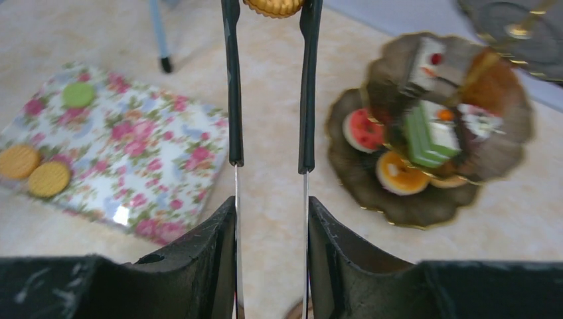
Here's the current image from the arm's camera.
Side to side, the width of the green round is about 2 inches.
The floral tray at 139,143 has a depth from the camera of 16 inches.
